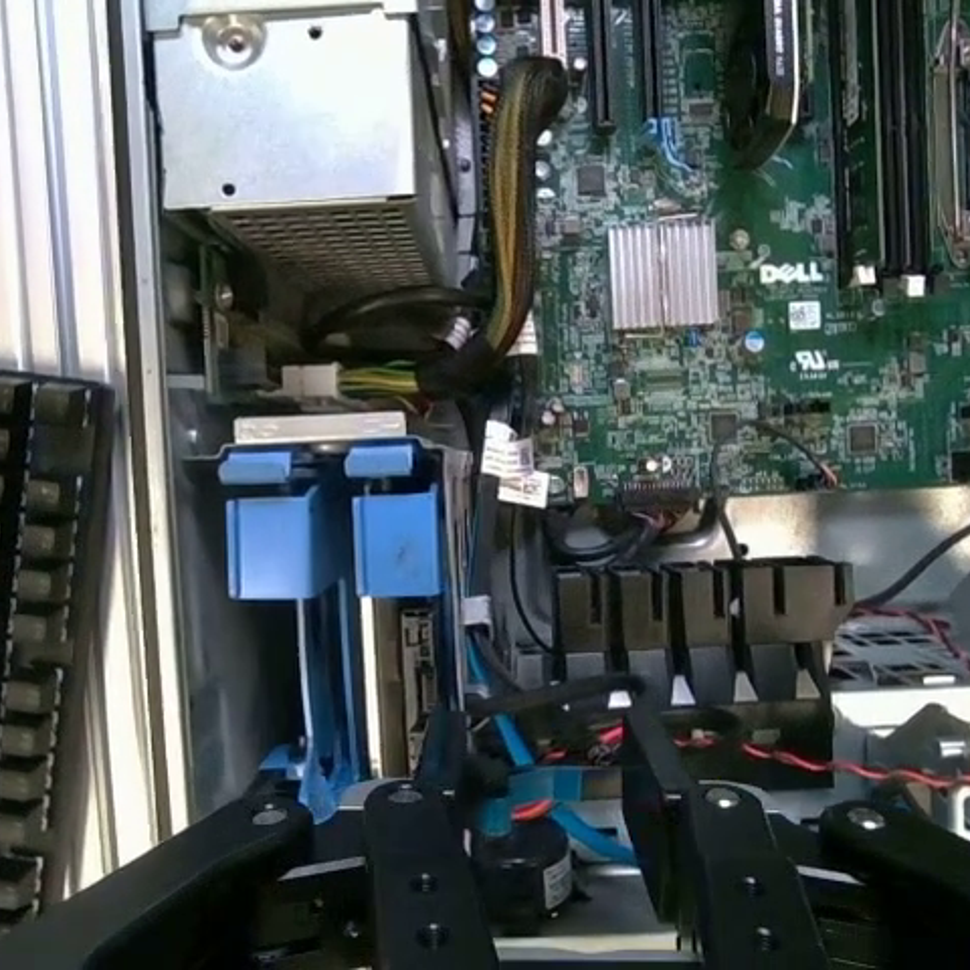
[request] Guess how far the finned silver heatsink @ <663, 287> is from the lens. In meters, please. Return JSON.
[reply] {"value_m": 0.33}
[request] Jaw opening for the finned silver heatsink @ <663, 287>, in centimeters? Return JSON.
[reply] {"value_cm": 4}
